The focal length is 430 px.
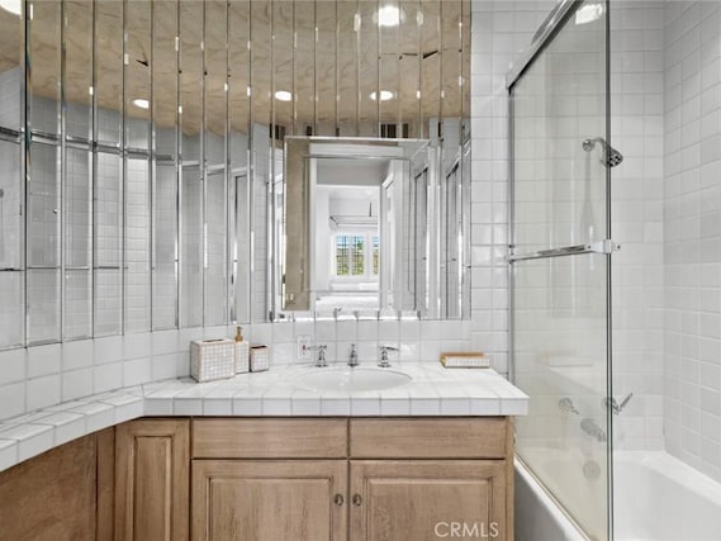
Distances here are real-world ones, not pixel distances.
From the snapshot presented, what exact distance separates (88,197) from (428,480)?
1.45 meters

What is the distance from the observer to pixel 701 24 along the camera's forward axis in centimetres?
167

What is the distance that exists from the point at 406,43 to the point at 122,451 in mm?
1914

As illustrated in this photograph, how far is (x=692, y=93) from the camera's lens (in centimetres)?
172

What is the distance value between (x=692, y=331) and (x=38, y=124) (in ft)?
7.97

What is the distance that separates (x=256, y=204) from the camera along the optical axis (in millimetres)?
1817

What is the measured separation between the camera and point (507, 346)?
1.93 meters

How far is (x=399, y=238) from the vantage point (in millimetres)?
1931

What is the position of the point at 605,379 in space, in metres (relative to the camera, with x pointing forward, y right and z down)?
(1.23, 0.70, 0.31)

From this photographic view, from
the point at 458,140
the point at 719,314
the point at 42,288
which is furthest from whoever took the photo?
the point at 458,140

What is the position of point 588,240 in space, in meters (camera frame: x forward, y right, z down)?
(1.27, 0.68, -0.09)

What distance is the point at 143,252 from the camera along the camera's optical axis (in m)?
1.55

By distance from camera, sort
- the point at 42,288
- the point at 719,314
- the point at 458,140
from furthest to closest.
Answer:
1. the point at 458,140
2. the point at 719,314
3. the point at 42,288

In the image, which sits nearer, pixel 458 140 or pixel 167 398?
pixel 167 398

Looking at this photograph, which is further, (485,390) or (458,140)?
(458,140)

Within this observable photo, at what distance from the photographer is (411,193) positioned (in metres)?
1.93

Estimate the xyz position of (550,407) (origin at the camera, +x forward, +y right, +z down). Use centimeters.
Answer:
(152, 67, 48)

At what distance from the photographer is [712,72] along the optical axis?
161cm

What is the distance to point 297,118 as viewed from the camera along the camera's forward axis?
1860 millimetres

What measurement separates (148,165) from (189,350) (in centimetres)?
71

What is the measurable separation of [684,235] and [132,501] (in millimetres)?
2252

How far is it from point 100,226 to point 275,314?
2.43 ft

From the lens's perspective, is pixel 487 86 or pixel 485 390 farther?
pixel 487 86
